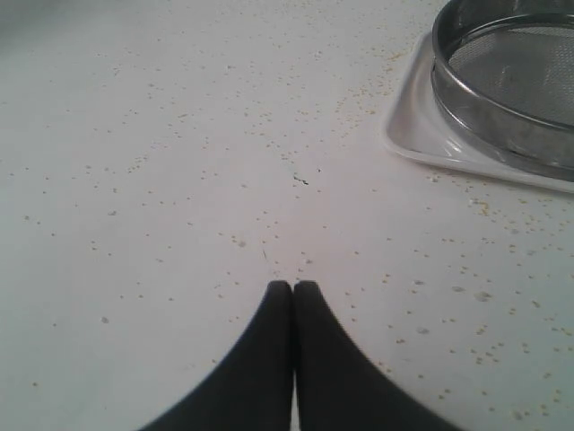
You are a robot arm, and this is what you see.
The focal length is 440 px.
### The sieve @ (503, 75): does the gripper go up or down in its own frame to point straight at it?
Move the gripper up.

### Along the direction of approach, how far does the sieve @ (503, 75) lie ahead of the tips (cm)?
Around 27.5cm forward.

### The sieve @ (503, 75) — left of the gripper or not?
No

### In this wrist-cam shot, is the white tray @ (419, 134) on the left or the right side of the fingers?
Confirmed: right.

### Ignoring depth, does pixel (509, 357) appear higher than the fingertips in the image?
No.

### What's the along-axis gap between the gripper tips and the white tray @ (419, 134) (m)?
The white tray @ (419, 134): 0.237m.

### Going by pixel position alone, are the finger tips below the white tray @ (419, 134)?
Yes.

